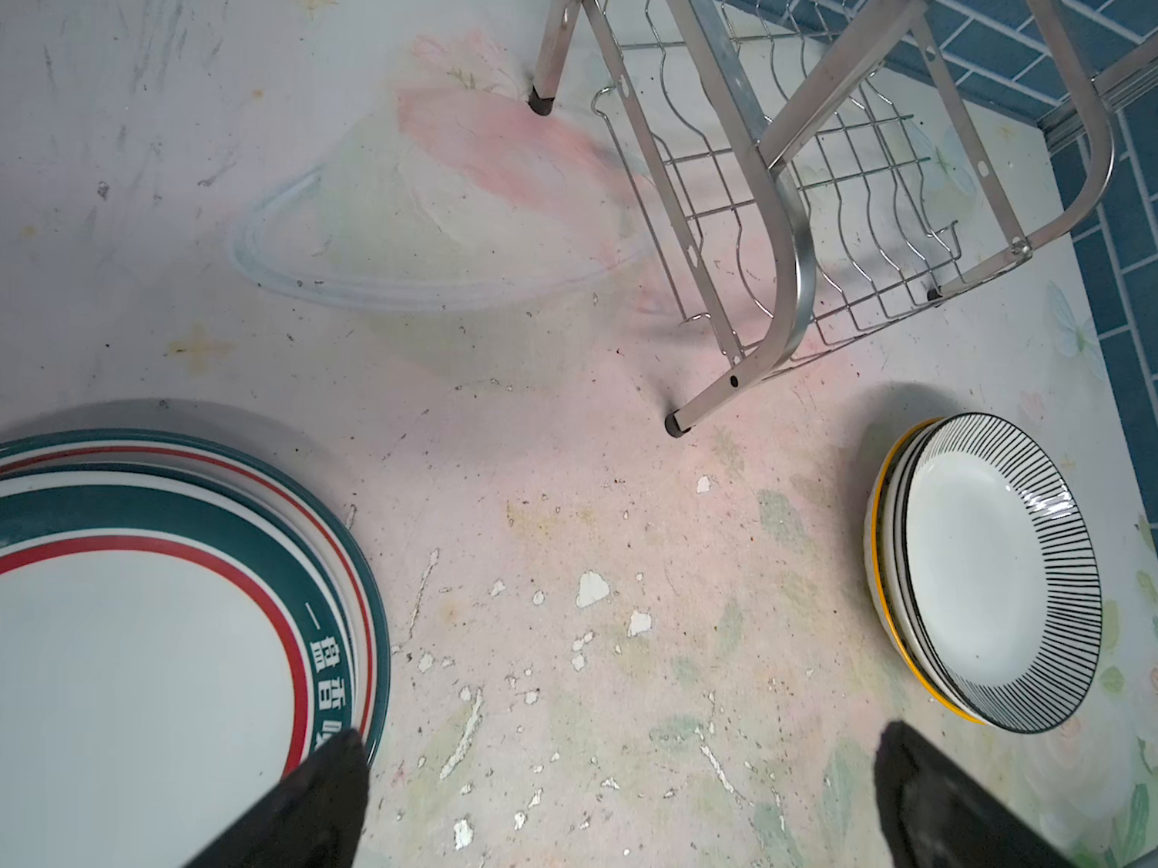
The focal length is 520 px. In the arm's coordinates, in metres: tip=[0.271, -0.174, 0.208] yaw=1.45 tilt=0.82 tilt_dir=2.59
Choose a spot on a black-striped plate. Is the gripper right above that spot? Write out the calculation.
Black-striped plate: at (995, 577)
Where the gripper would land: (469, 639)
Offset right in the picture ~ 0.384 m
Offset up in the picture ~ 0.030 m
Picture right, in the arm's axes = (cos(yaw), sin(yaw)) = (cos(1.45), sin(1.45)) = (0.121, 0.993)
Picture up, in the arm's axes = (-sin(yaw), cos(yaw)) = (-0.993, 0.121)
Move = offset right * picture right + offset up * picture up = 0.384 * (0.121, 0.993) + 0.030 * (-0.993, 0.121) = (0.017, 0.385) m
New position = tip + move = (0.271, -0.174) + (0.017, 0.385) = (0.288, 0.211) m
Length of the move = sqrt(0.017**2 + 0.385**2) = 0.385 m
Lined up (within 0.02 m)? 0.385 >= 0.02, so no
